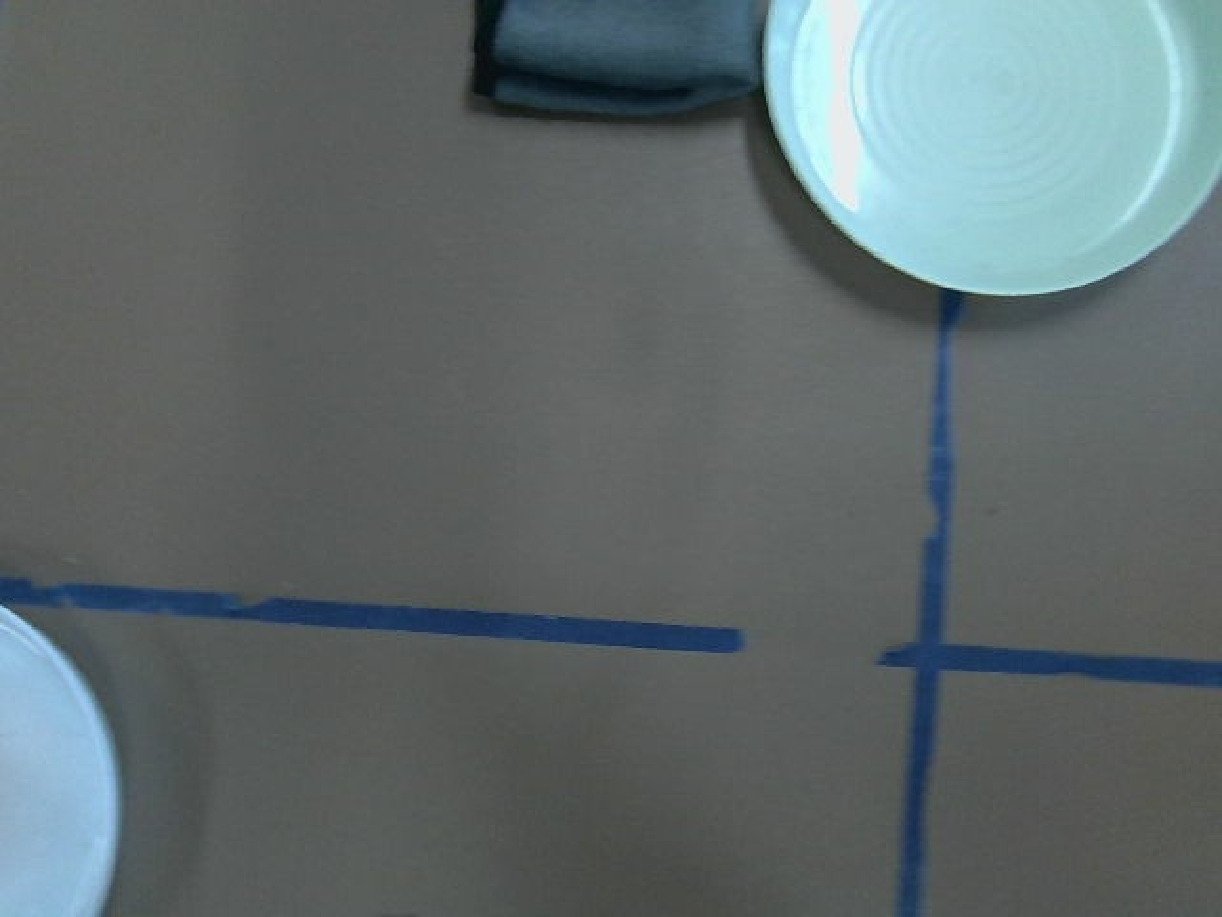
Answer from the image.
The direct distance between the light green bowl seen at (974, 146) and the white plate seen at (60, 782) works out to 43cm.
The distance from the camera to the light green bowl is 35cm.
